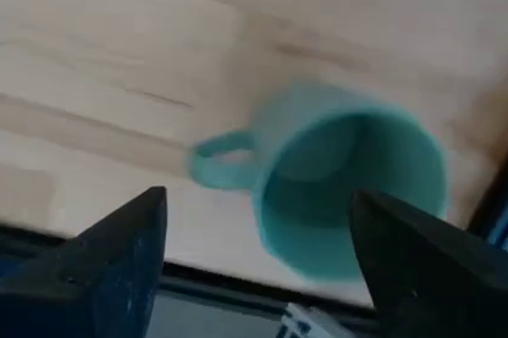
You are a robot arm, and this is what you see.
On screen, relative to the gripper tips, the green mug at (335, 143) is higher.
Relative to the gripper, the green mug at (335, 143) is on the right.
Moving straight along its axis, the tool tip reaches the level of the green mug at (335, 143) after 13 centimetres.
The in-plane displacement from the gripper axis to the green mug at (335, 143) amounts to 6 centimetres right and 4 centimetres down.
